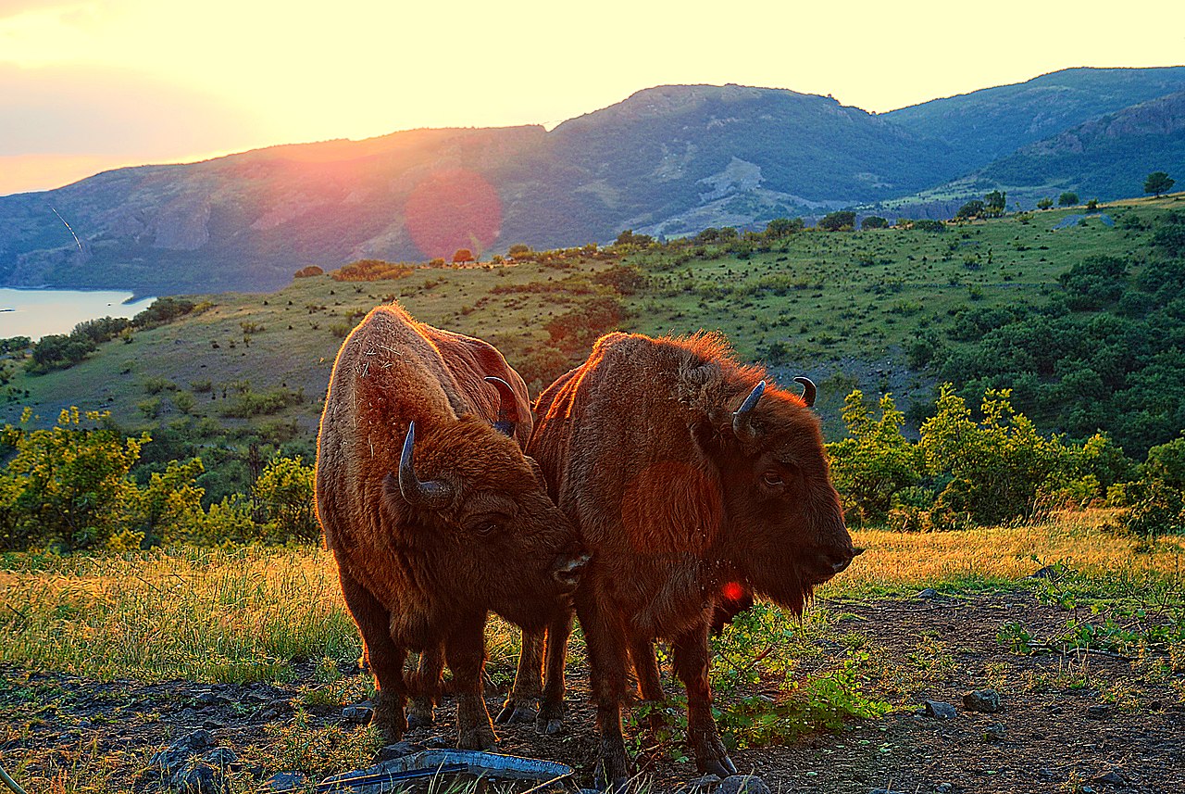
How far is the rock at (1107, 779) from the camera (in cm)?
475.0
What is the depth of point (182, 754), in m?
4.980
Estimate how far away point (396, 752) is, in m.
5.176
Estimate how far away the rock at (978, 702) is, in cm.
596.1
